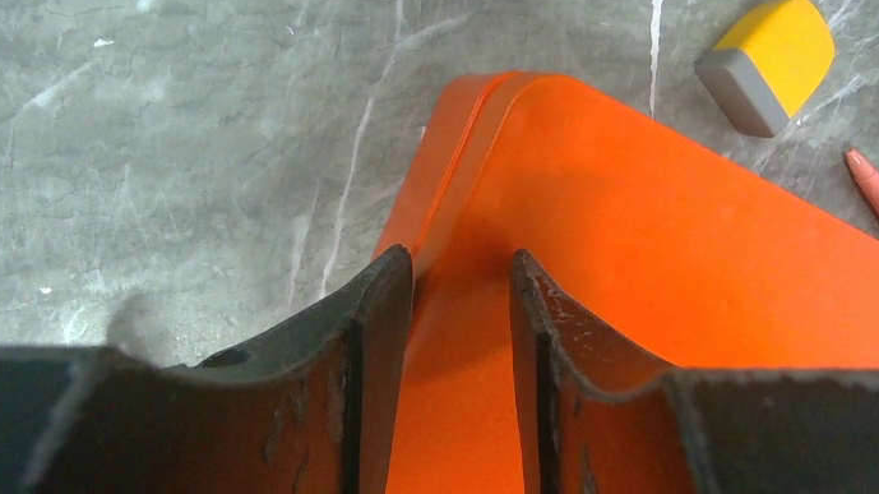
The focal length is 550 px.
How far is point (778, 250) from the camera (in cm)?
17.7
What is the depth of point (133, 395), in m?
0.04
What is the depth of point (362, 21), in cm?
19.6
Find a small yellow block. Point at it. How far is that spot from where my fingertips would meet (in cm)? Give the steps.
Where the fingertips would meet: pixel (458, 255), depth ~ 14.9 cm
Small yellow block: pixel (762, 72), depth ~ 22.6 cm
Ahead = object depth - fingertip depth = 22.6 - 14.9 = 7.7 cm
Right of the fingertips ~ 12.3 cm
Down from the fingertips ~ -6.7 cm
Distance = sqrt(ahead**2 + right**2 + down**2) = sqrt(7.7**2 + 12.3**2 + (-6.7)**2) = 16.0 cm
